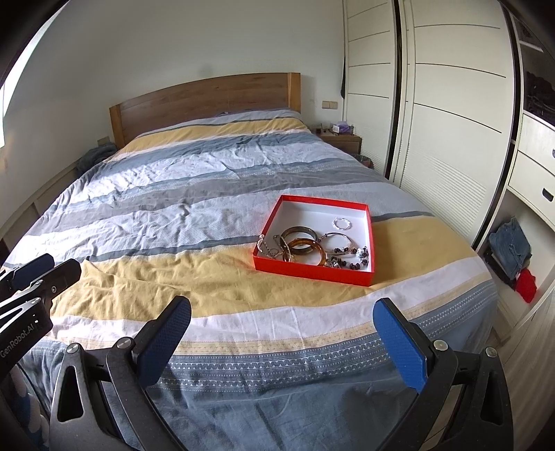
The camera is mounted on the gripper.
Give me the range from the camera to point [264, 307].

30.1cm.

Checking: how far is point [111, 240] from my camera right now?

42.2cm.

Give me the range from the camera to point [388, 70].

108.6cm.

